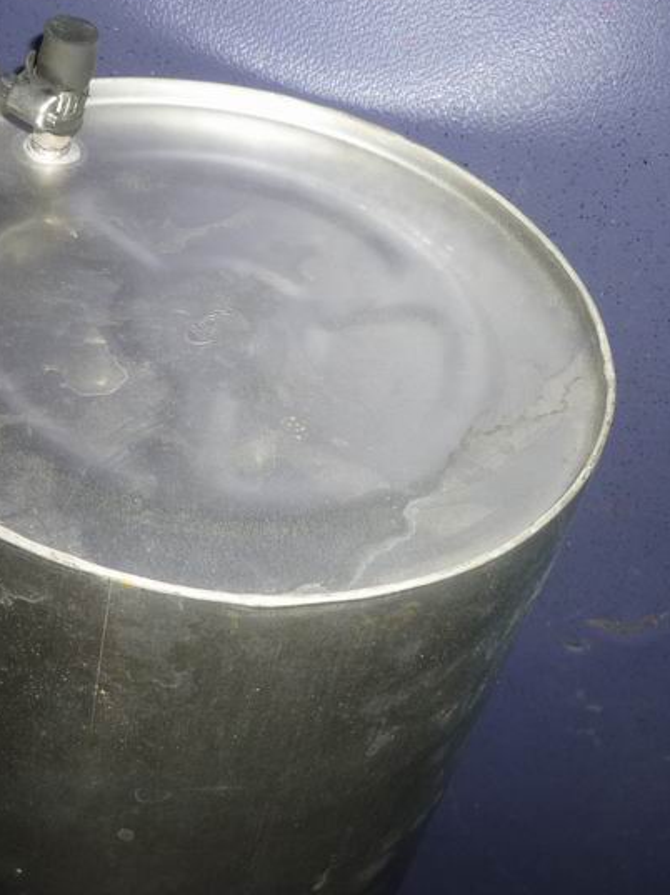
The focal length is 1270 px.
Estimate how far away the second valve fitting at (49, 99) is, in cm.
53.1
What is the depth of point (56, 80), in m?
0.519
